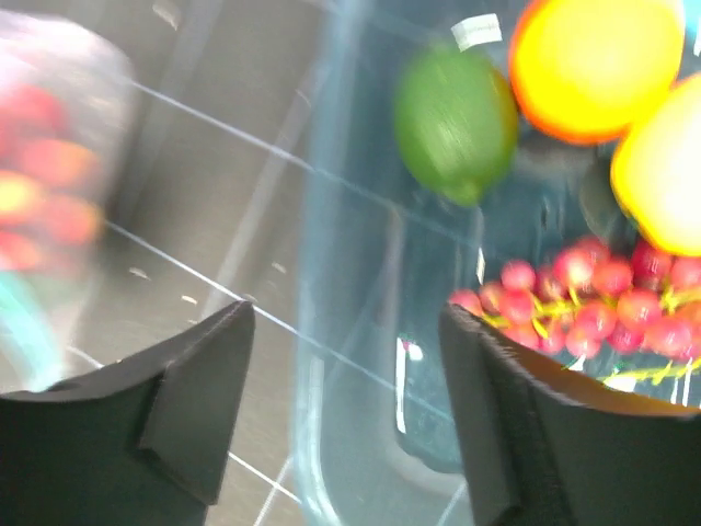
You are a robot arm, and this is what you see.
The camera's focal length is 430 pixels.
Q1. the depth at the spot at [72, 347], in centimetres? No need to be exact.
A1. 35 centimetres

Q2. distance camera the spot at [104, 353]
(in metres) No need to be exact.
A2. 0.35 metres

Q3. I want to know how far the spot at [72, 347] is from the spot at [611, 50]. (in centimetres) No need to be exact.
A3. 42 centimetres

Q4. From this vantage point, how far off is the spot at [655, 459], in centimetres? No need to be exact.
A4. 5 centimetres

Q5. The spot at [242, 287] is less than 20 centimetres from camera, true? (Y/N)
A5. N

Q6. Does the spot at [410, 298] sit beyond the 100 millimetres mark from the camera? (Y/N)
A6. Y

